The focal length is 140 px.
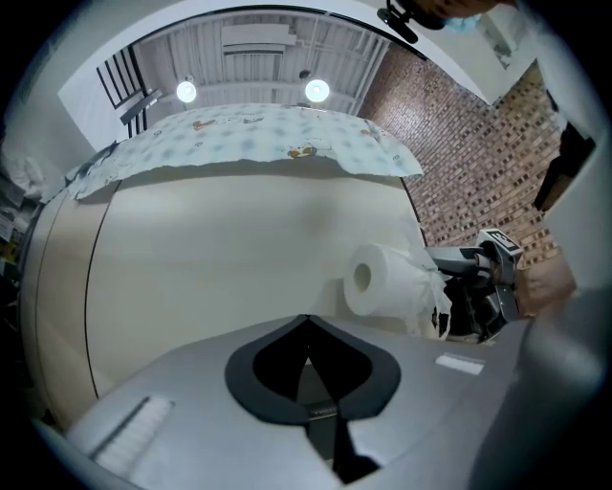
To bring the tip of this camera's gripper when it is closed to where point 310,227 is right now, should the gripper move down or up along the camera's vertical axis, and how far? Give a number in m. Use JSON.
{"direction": "up", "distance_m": 0.083}

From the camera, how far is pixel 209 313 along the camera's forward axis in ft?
0.62

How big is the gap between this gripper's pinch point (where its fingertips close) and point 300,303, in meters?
0.12

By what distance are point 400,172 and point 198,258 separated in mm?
524

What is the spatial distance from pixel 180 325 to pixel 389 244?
421 mm

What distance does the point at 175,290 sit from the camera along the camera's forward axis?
0.19 meters

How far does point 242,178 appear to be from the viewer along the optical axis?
287 millimetres

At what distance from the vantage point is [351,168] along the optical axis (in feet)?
1.07

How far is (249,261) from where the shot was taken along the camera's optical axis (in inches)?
8.95

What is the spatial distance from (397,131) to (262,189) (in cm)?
308.0

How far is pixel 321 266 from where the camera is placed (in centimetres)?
24.2

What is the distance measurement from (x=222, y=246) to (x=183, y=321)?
0.14 m

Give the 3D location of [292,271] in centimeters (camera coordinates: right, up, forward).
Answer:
(-2.0, -4.7, 23.2)

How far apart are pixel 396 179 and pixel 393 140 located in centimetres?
17.2

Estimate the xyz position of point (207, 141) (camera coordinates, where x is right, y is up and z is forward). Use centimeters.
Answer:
(-25.7, 26.9, 29.0)

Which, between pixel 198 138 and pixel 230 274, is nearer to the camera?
pixel 230 274

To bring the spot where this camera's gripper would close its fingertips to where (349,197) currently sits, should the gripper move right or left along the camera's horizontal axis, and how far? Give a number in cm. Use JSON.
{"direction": "right", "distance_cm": 9.3}

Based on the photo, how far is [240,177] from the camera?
287mm

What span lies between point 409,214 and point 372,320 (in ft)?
0.94

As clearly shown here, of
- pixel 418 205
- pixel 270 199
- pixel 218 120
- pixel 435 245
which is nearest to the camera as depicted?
pixel 270 199

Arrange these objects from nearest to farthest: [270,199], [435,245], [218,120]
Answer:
[270,199] → [218,120] → [435,245]

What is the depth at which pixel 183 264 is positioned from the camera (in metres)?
0.21

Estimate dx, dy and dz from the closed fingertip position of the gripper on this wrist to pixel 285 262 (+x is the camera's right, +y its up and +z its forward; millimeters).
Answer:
(-40, 20, 126)

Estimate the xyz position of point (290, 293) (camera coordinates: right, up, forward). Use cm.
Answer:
(-2.3, -8.0, 21.9)

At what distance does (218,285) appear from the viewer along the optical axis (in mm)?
206

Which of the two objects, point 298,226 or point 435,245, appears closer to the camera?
point 298,226

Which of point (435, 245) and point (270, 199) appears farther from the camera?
point (435, 245)
